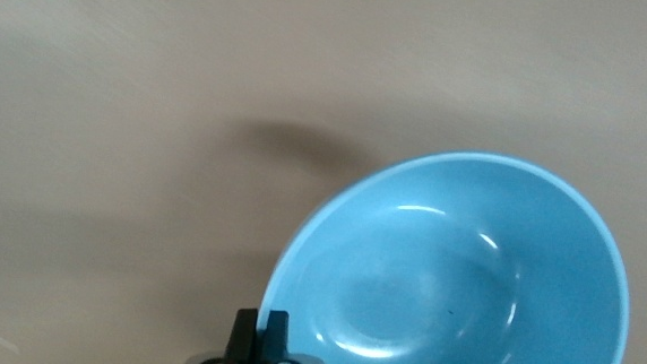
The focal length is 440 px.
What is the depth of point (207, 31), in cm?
20.9
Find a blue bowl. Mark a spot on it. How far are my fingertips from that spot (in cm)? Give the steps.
Where the fingertips would meet: pixel (261, 353), depth ≈ 16.4 cm
Blue bowl: pixel (462, 276), depth ≈ 18.8 cm
Ahead = object depth - fingertip depth = 18.8 - 16.4 = 2.4 cm
Right of the fingertips ≈ 8.5 cm
Down from the fingertips ≈ -2.4 cm
Distance = √(ahead² + right² + down²) = √(2.4² + 8.5² + (-2.4)²) = 9.2 cm
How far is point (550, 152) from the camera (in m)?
0.243
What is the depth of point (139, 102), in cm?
21.3
